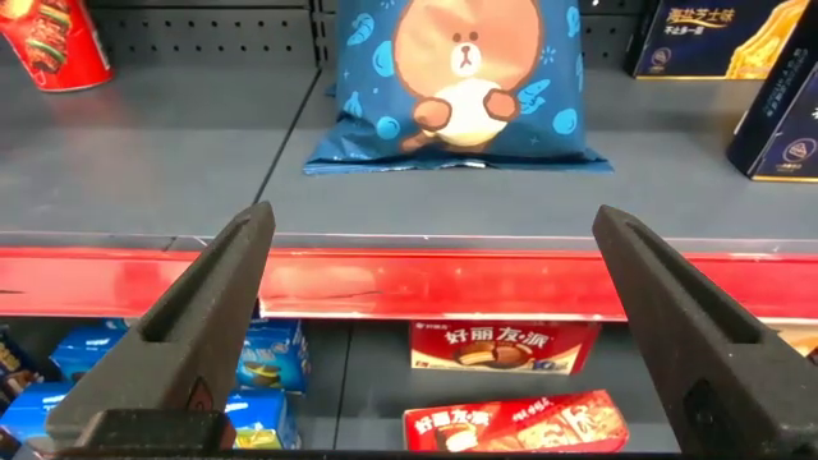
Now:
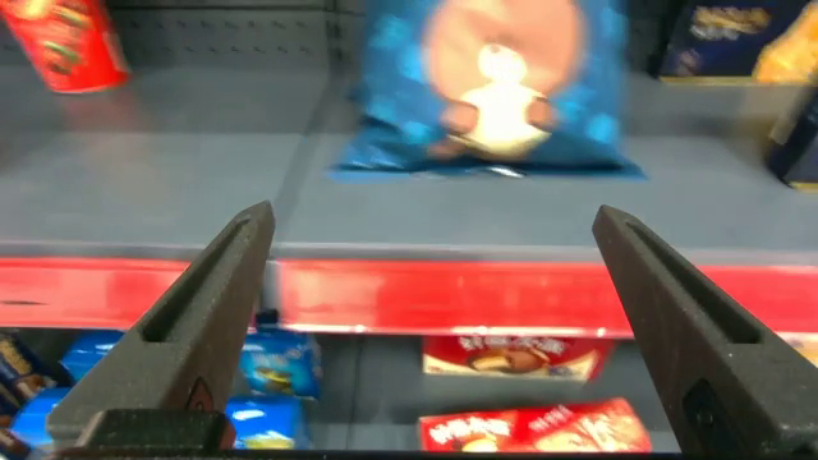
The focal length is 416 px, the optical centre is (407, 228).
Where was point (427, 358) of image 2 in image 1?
[414, 353]
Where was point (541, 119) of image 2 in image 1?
[508, 113]
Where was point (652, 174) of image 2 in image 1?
[620, 167]
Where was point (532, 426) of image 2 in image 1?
[514, 417]
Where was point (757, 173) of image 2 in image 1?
[720, 165]
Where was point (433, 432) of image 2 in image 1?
[418, 424]
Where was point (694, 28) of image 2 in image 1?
[668, 28]
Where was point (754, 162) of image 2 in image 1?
[718, 155]
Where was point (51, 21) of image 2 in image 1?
[39, 20]
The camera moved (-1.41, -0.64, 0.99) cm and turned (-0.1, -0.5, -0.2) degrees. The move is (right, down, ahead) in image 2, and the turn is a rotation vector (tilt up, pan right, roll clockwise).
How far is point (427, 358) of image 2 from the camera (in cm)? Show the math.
Match in image 1: (414, 353)
Lens distortion: small
Without the rotation = (414, 353) rotated by (0.1, 0.5, 0.2) degrees = (417, 352)
Parallax in x = 417 − 427 = -10 px
Pixels from centre = 417 − 407 = 10 px
Depth = (focal length × move right − pixels from centre × move ahead) / parallax = (416 × (-1.41) − 10 × 0.99) / (-10) = (-586.56 − 9.9) / (-10) = -596.46 / (-10) = 59.6 cm
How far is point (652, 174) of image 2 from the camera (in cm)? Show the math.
Match in image 1: (620, 167)
Lens distortion: small
Without the rotation = (620, 167) rotated by (0.1, 0.5, 0.2) degrees = (625, 167)
Parallax in x = 625 − 652 = -27 px
Pixels from centre = 625 − 407 = 218 px
Depth = (focal length × move right − pixels from centre × move ahead) / parallax = (416 × (-1.41) − 218 × 0.99) / (-27) = (-586.56 − 215.82) / (-27) = -802.38 / (-27) = 29.7 cm
